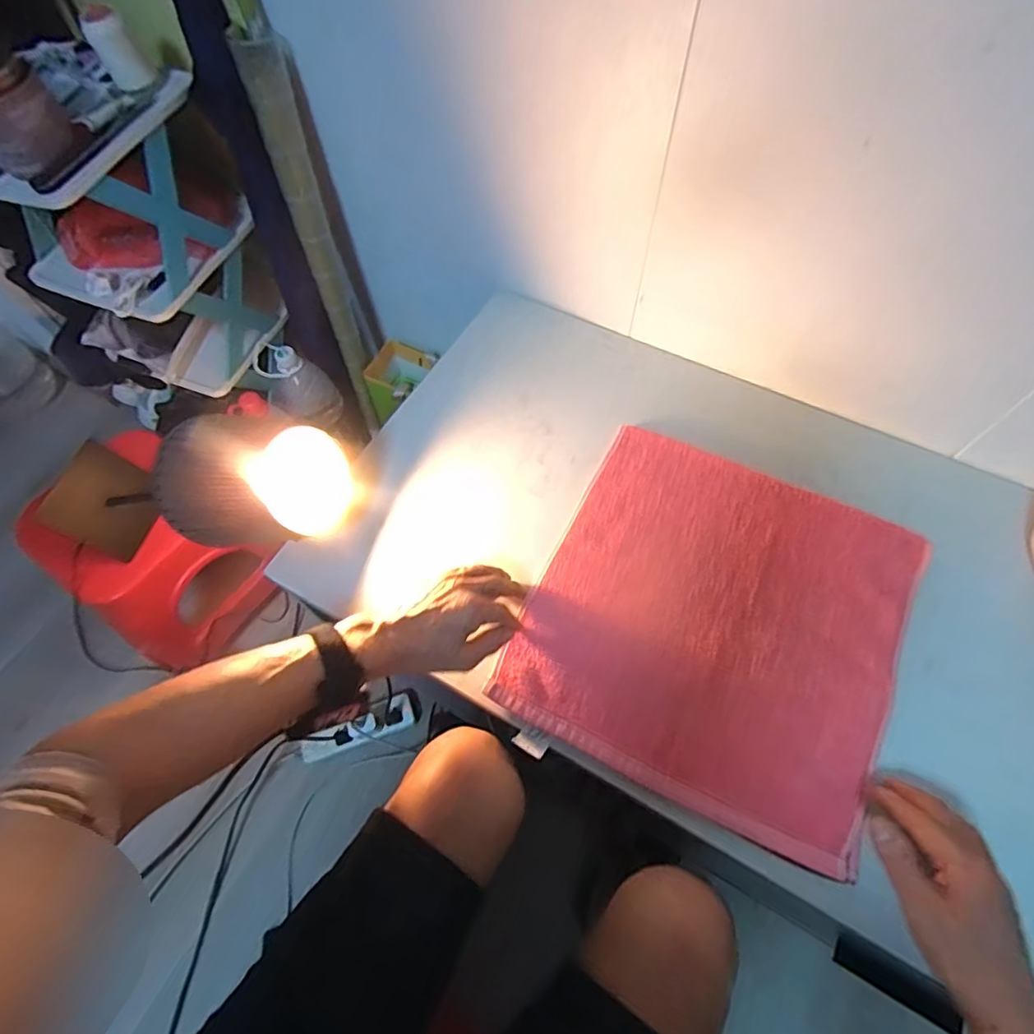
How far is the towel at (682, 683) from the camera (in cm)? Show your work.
Opposite edges: (553, 552), (887, 721)
Physical span ≈ 36.6 cm
Span in the image = √((887 − 553)² + (721 − 552)²) = 374 px
Focal length ≈ 550 px
Depth = focal length × physical span / span in the image = 550 × 36.6 / 374 = 53.8 cm
